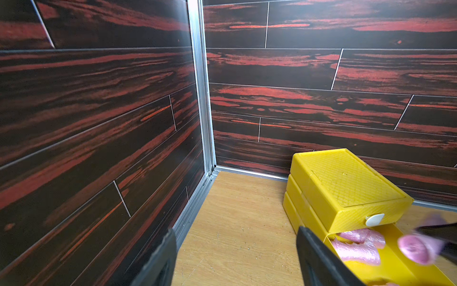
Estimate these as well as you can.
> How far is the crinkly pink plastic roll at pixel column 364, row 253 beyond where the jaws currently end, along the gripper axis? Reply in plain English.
It's 15.2 centimetres.
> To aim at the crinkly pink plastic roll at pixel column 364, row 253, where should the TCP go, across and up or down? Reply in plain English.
You'd go 29.0 centimetres right and 27.5 centimetres down.
